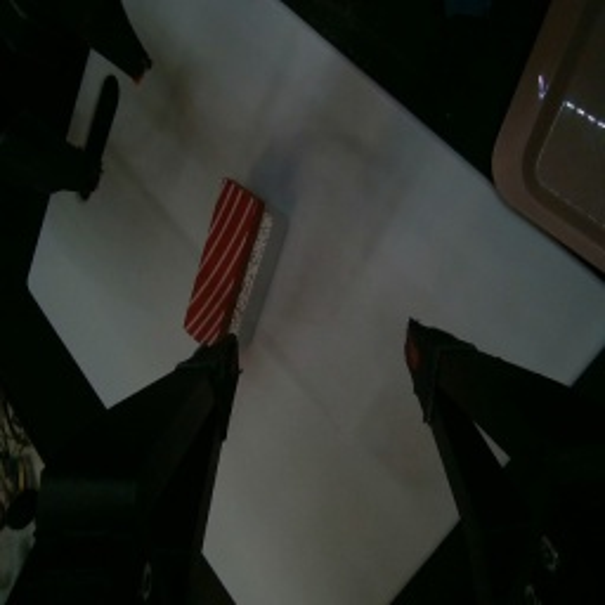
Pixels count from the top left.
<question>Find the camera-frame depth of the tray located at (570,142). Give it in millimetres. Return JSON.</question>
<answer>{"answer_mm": 163}</answer>
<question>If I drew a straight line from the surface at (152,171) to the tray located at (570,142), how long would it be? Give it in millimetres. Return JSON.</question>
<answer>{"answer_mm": 266}</answer>
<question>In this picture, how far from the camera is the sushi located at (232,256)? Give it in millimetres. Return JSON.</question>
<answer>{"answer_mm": 215}</answer>
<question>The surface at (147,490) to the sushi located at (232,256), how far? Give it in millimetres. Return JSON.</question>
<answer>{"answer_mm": 149}</answer>
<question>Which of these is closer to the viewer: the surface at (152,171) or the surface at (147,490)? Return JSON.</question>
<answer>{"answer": "surface at (147,490)"}</answer>
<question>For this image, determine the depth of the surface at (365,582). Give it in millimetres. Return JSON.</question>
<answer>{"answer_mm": 217}</answer>
